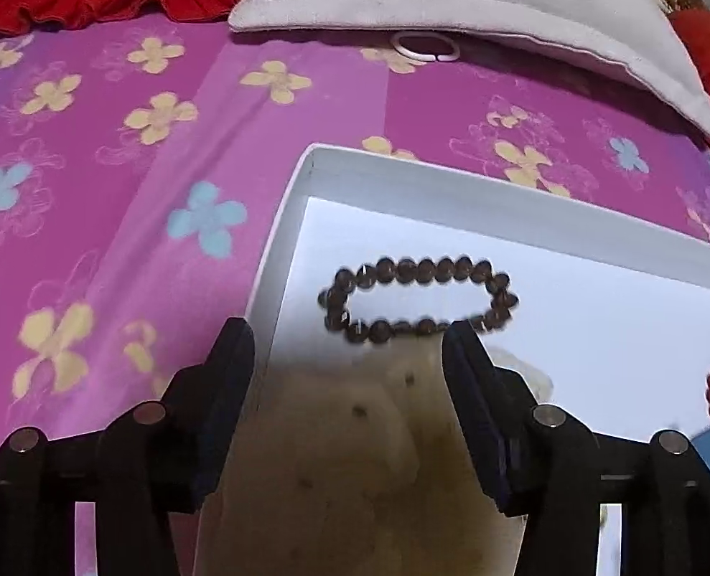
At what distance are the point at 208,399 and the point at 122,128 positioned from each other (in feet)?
0.60

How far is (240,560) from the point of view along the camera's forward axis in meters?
0.10

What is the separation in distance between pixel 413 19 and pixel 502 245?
159 mm

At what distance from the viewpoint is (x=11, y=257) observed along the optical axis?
0.515ft

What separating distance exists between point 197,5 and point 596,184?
0.994 ft

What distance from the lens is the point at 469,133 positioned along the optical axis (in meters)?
0.25

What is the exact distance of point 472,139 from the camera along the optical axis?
0.24 metres

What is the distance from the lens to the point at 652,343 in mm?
200

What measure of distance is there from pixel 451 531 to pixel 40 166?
0.24 meters

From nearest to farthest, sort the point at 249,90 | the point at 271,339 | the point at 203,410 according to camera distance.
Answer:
the point at 203,410, the point at 271,339, the point at 249,90

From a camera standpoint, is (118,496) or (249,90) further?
(249,90)

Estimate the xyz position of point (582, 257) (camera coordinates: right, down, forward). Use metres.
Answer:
(0.122, -0.013, 0.216)

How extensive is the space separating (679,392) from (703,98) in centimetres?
27.5

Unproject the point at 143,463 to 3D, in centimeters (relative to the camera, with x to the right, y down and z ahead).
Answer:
(-3.6, 3.2, 6.6)

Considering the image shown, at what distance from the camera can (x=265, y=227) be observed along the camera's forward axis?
7.47 inches

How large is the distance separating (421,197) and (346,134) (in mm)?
63

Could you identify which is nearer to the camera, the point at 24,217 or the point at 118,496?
the point at 118,496

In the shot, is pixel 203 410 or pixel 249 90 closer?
pixel 203 410

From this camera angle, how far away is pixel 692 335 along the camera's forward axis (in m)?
0.21

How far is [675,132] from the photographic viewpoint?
308mm

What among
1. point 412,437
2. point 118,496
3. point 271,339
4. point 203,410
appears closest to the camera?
point 118,496

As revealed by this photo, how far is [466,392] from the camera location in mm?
98

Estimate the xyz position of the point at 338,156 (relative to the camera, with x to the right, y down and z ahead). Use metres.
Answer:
(-0.007, -0.055, 0.179)
